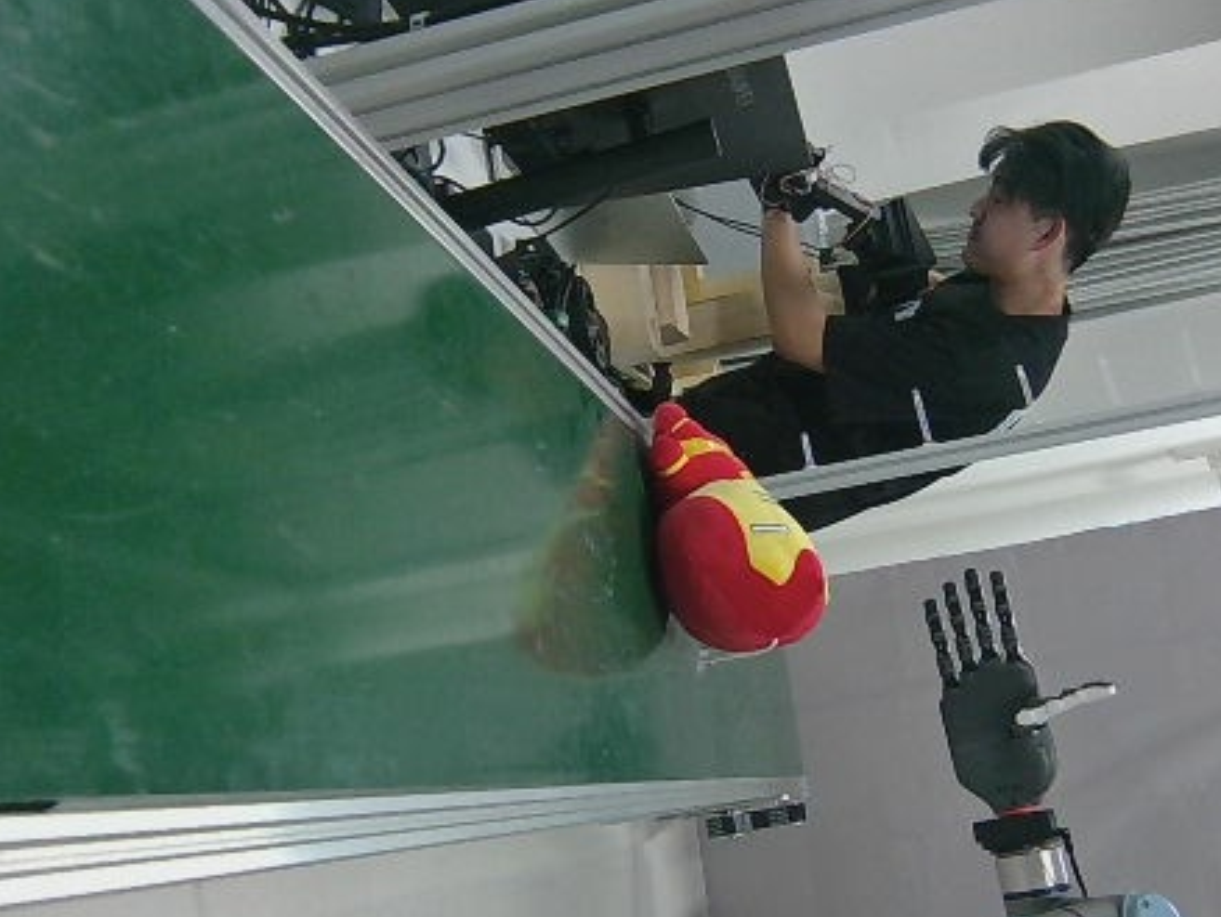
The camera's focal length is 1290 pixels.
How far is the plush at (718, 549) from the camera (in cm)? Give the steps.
Actual size ≈ 15.7 cm
Edge pixels: (652, 478), (798, 636)
Size in the image = sqrt((798 - 652)^2 + (636 - 478)^2) = 215 px
Distance = focal length * actual size / size in the image = 1290 * 15.7 / 215 = 94.2 cm
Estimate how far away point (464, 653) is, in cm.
52.7
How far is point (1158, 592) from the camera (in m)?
1.72
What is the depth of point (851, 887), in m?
1.77
